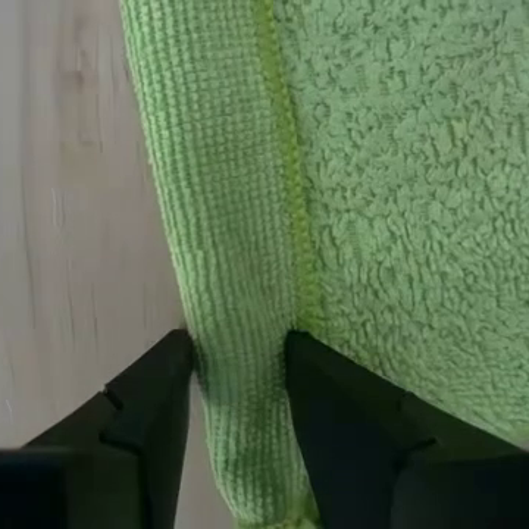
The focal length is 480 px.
* **TCP lateral offset to the lime green towel seen at 404,144:** 32 millimetres to the right.
* **viewer distance to the lime green towel seen at 404,144:** 94 millimetres.
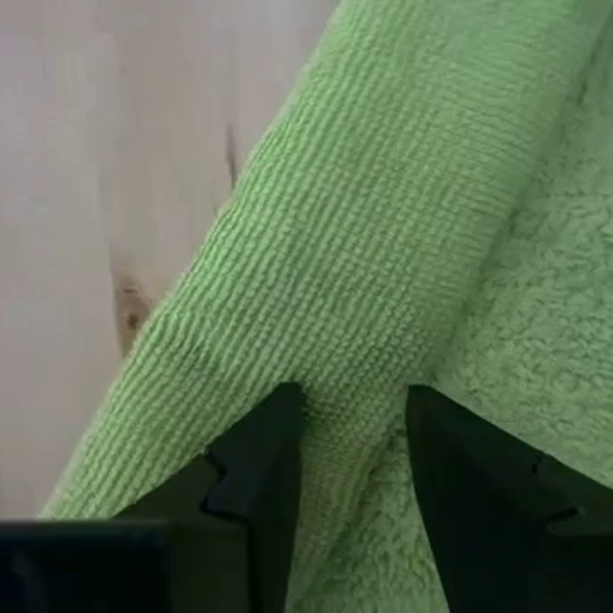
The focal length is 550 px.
* **TCP lateral offset to the lime green microfiber towel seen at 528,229:** 36 millimetres to the right.
* **viewer distance to the lime green microfiber towel:** 112 millimetres.
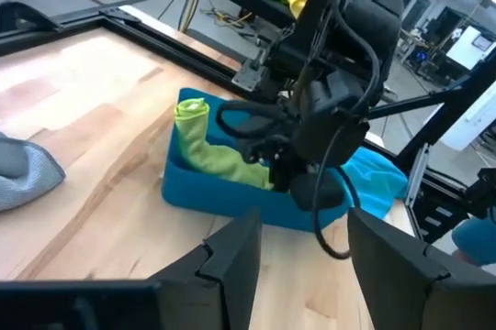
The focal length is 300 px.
* **TCP lateral offset to the lime green towel seen at 217,160:** 85 millimetres to the left.
* **viewer distance to the grey towel seen at 23,172:** 280 millimetres.
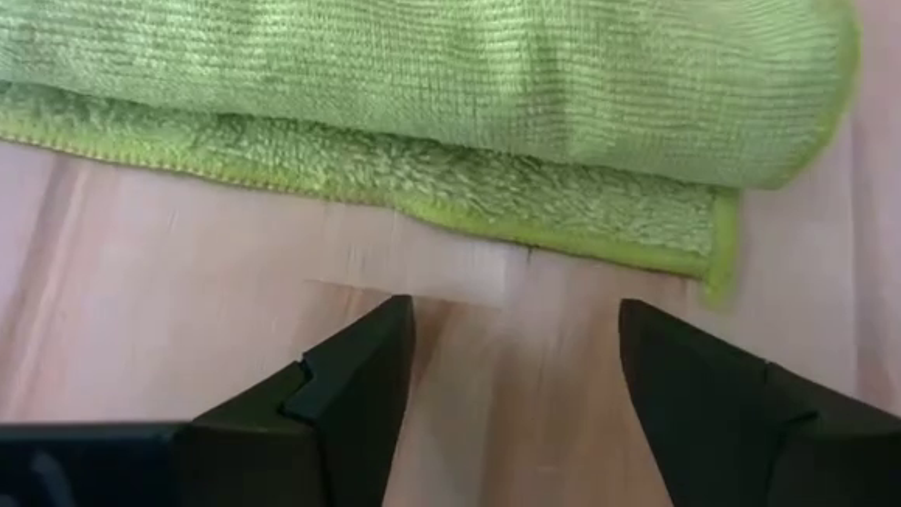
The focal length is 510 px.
* **TCP lateral offset to the lime green microfiber towel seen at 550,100:** 5 millimetres to the right.
* **viewer distance to the lime green microfiber towel:** 93 millimetres.
